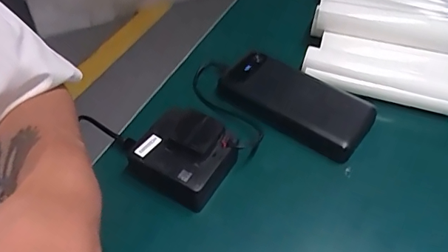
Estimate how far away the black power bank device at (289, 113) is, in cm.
46.8
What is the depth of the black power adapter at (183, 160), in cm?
39.4
